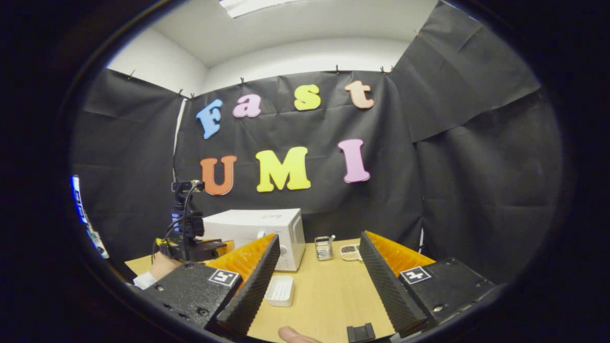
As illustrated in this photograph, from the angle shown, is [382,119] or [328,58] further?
[328,58]

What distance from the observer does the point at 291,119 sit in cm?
107.6

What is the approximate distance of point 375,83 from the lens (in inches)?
40.41

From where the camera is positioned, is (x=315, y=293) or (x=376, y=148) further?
(x=376, y=148)

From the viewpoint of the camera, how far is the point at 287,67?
1.432m

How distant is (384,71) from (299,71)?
0.809 metres

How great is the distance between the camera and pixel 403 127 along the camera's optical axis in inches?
37.49

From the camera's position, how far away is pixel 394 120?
0.969 m

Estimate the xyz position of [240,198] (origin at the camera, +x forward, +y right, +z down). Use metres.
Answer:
(1.041, -0.438, 0.208)

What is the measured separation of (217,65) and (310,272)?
2.838 meters

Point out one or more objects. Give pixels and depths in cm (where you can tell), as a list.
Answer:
- small white ribbed food box (279,290): 36.5 cm
- small black clip (361,332)
- microwave (259,228): 55.4 cm

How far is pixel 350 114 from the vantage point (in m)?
1.022

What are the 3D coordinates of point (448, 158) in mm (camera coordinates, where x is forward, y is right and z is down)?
(616, 752, -74)

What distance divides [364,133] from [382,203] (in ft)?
1.699

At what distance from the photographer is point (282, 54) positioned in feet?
4.914

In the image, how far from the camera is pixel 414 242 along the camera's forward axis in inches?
33.66

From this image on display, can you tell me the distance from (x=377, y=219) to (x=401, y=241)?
27.8cm
